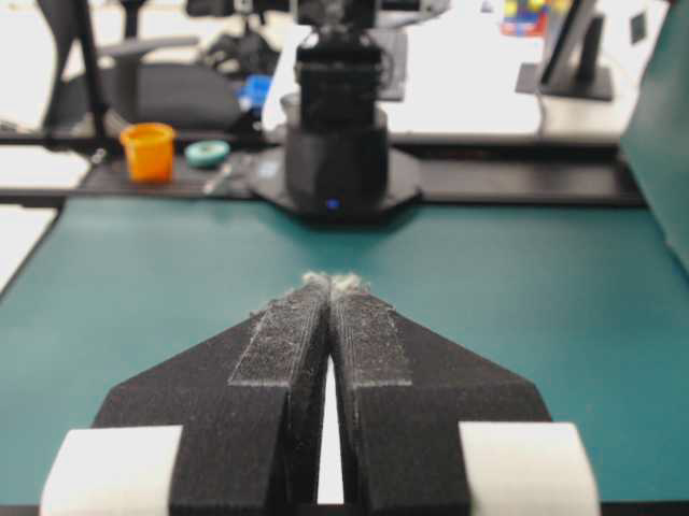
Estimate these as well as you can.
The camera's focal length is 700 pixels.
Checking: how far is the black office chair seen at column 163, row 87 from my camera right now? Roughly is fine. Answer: 193 centimetres
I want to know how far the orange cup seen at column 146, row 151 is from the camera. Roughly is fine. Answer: 85 centimetres
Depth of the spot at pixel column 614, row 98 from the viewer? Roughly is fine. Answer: 118 centimetres
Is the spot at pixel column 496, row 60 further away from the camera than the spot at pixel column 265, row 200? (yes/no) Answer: Yes
